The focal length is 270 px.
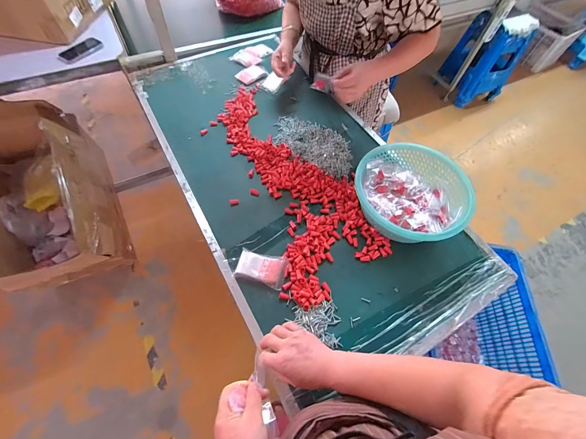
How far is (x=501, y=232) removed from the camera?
64.83 inches

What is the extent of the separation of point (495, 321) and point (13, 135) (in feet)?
7.609

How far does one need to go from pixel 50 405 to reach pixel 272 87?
148.2cm

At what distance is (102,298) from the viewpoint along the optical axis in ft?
4.199

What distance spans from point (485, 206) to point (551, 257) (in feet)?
1.545

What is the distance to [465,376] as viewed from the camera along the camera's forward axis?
328 millimetres

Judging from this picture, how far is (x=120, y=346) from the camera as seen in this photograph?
118.6 cm

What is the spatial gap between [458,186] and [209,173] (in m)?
0.653

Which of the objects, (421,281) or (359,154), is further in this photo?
(359,154)

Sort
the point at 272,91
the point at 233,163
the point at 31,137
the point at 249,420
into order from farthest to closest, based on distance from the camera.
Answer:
the point at 31,137 → the point at 272,91 → the point at 233,163 → the point at 249,420

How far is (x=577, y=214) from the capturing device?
5.749 ft

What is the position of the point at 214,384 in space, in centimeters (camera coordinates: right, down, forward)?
(-33.8, 70.7, 116.8)

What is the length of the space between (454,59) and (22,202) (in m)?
2.714

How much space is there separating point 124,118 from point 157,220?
76.1 cm

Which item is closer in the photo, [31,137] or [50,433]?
[50,433]

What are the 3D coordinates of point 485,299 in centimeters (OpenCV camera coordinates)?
(43.9, 18.2, 62.1)

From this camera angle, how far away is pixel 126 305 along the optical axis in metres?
1.277

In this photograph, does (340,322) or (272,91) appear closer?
(340,322)

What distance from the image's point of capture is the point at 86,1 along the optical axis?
1.047 m

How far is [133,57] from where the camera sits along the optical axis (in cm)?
99.7

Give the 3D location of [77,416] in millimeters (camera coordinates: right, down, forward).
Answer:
(-841, 771, 1062)

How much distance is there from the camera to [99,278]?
4.325ft

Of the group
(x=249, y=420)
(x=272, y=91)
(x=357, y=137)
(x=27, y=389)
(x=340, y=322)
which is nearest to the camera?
(x=249, y=420)
